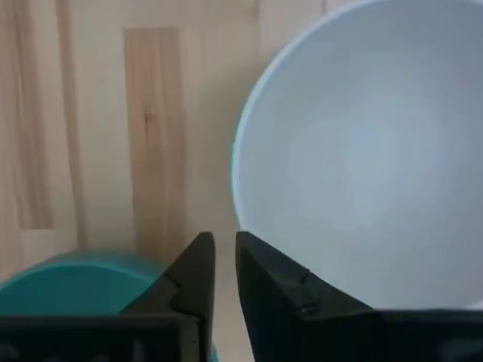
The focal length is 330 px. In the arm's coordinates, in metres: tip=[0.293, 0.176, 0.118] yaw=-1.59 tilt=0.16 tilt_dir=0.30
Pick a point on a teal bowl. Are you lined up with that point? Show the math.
Teal bowl: at (84, 283)
Going straight down, the gripper lands at: (216, 174)
Offset right in the image: about -0.095 m
Offset up in the image: about -0.080 m
Image right, in the arm's axes = (cos(yaw), sin(yaw)) = (cos(-1.59), sin(-1.59)) = (-0.019, -1.000)
Image up, in the arm's axes = (-sin(yaw), cos(yaw)) = (1.000, -0.019)
Move = offset right * image right + offset up * image up = -0.095 * (-0.019, -1.000) + (-0.080) * (1.000, -0.019) = (-0.078, 0.097) m
Goal = tip + move = (0.293, 0.176) + (-0.078, 0.097) = (0.215, 0.273) m
Distance to move = sqrt((-0.078)^2 + 0.097^2) = 0.124 m
Lined up (within 0.02 m)? 0.124 >= 0.02, so no
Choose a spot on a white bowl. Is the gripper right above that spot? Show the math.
White bowl: at (376, 157)
Going straight down, the gripper lands at: (216, 174)
Offset right in the image: about 0.096 m
Offset up in the image: about 0.017 m
Image right, in the arm's axes = (cos(yaw), sin(yaw)) = (cos(-1.59), sin(-1.59)) = (-0.019, -1.000)
Image up, in the arm's axes = (-sin(yaw), cos(yaw)) = (1.000, -0.019)
Move = offset right * image right + offset up * image up = 0.096 * (-0.019, -1.000) + 0.017 * (1.000, -0.019) = (0.015, -0.096) m
Goal = tip + move = (0.293, 0.176) + (0.015, -0.096) = (0.308, 0.080) m
Distance to move = sqrt(0.015^2 + (-0.096)^2) = 0.097 m
Lined up (within 0.02 m)? 0.097 >= 0.02, so no
